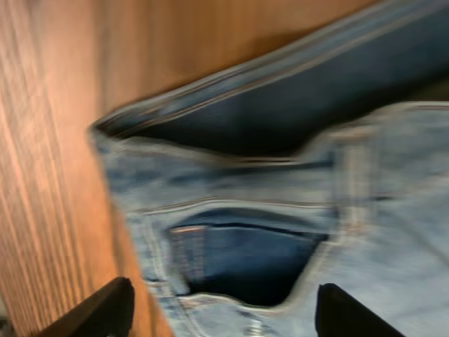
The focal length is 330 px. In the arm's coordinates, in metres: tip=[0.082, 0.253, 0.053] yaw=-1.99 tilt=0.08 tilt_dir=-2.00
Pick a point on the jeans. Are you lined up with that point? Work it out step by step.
Jeans: at (300, 180)
Going straight down, the gripper lands at: (216, 205)
Offset right in the picture ≈ 0.035 m
Offset up in the picture ≈ 0.013 m
Picture right, in the arm's axes = (cos(yaw), sin(yaw)) = (cos(-1.99), sin(-1.99)) = (-0.407, -0.913)
Picture up, in the arm's axes = (-sin(yaw), cos(yaw)) = (0.913, -0.407)
Move = offset right × picture right + offset up × picture up = 0.035 × (-0.407, -0.913) + 0.013 × (0.913, -0.407) = (-0.002, -0.037) m
New position = tip + move = (0.082, 0.253) + (-0.002, -0.037) = (0.080, 0.216) m
Length of the move = √((-0.002)² + (-0.037)²) = 0.037 m
Lined up (within 0.02 m)? 0.037 ≥ 0.02, so no
